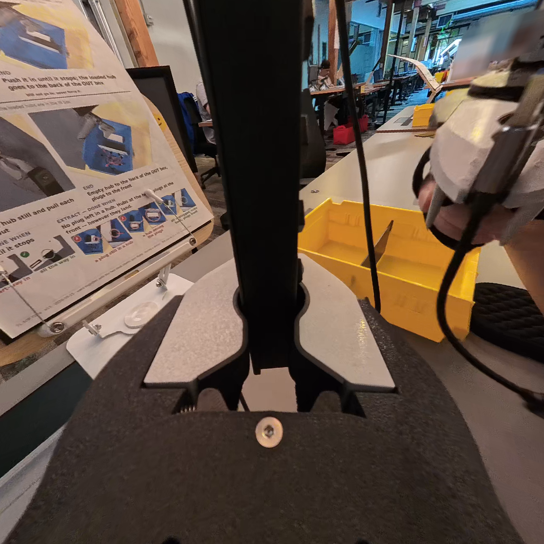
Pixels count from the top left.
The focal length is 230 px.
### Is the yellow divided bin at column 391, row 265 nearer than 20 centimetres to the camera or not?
no

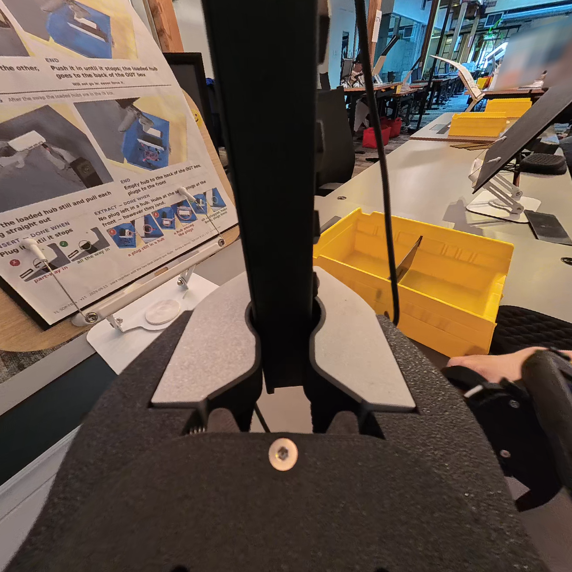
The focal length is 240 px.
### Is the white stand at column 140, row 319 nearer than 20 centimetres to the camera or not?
no

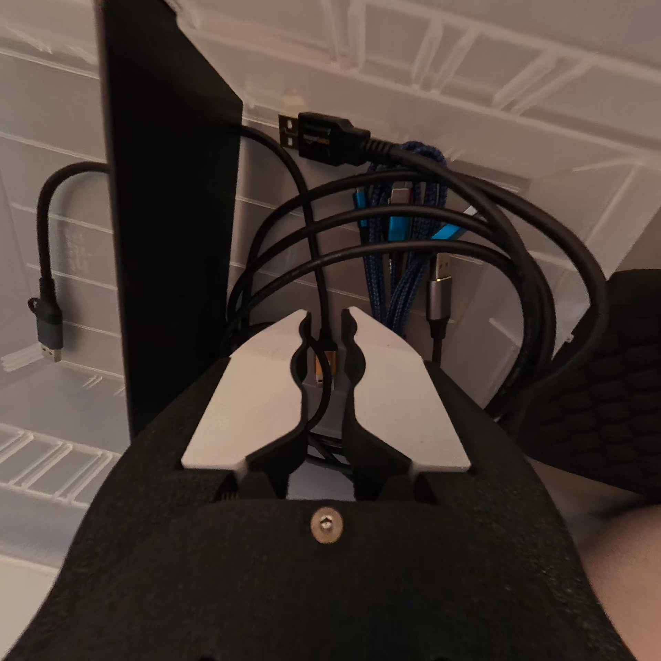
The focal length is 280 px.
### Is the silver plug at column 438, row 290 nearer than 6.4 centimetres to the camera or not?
no

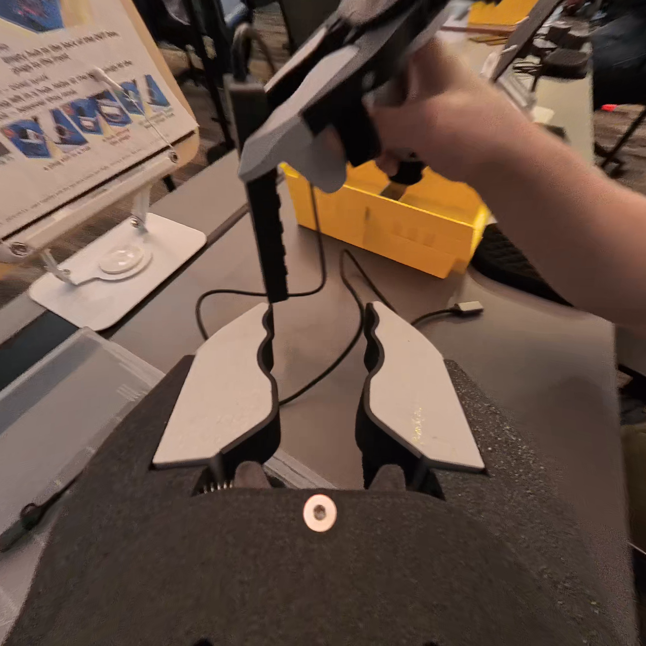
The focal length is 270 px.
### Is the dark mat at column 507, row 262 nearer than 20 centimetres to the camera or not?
no

